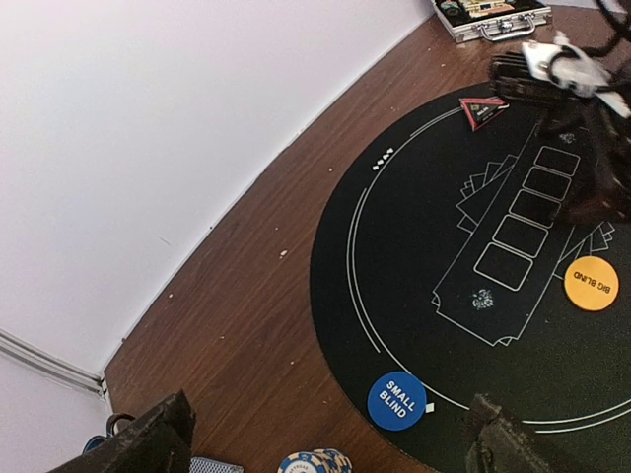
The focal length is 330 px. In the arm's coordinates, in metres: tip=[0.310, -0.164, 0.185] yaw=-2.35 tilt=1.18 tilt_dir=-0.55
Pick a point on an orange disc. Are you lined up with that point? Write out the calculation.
Orange disc: pixel (593, 285)
Where the gripper would land if it went straight down: (434, 447)
Offset right in the picture ≈ 0.153 m
Offset up in the picture ≈ 0.092 m
Picture right, in the arm's axes = (cos(yaw), sin(yaw)) = (cos(-2.35), sin(-2.35)) = (-0.703, -0.711)
Picture up, in the arm's axes = (-sin(yaw), cos(yaw)) = (0.711, -0.703)
Move = offset right × picture right + offset up × picture up = 0.153 × (-0.703, -0.711) + 0.092 × (0.711, -0.703) = (-0.042, -0.173) m
Goal = tip + move = (0.310, -0.164) + (-0.042, -0.173) = (0.268, -0.337) m
Distance to move = √((-0.042)² + (-0.173)²) = 0.178 m
Lined up (within 0.02 m)? 0.178 ≥ 0.02, so no
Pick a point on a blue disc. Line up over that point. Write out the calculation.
Blue disc: pixel (397, 398)
Where the gripper would land if it went straight down: (434, 447)
Offset right in the picture ≈ -0.025 m
Offset up in the picture ≈ 0.044 m
Picture right, in the arm's axes = (cos(yaw), sin(yaw)) = (cos(-2.35), sin(-2.35)) = (-0.703, -0.711)
Picture up, in the arm's axes = (-sin(yaw), cos(yaw)) = (0.711, -0.703)
Move = offset right × picture right + offset up × picture up = -0.025 × (-0.703, -0.711) + 0.044 × (0.711, -0.703) = (0.049, -0.013) m
Goal = tip + move = (0.310, -0.164) + (0.049, -0.013) = (0.359, -0.177) m
Distance to move = √(0.049² + (-0.013)²) = 0.051 m
Lined up already (within 0.02 m)? 0.051 ≥ 0.02, so no
